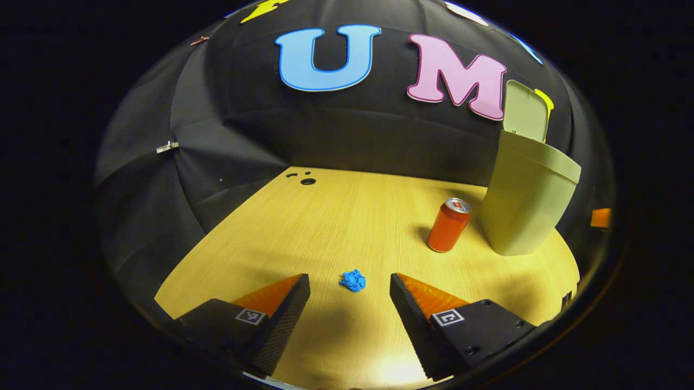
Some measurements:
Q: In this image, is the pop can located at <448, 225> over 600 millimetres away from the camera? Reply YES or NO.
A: NO
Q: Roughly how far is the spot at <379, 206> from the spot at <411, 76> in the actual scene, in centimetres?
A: Approximately 45.7 centimetres
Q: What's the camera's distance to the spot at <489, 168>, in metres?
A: Approximately 0.485 metres
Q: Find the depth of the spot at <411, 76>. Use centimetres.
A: Approximately 35.4 centimetres
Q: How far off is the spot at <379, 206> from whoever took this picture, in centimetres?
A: Approximately 47.1 centimetres
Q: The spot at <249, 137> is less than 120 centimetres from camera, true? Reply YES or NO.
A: YES
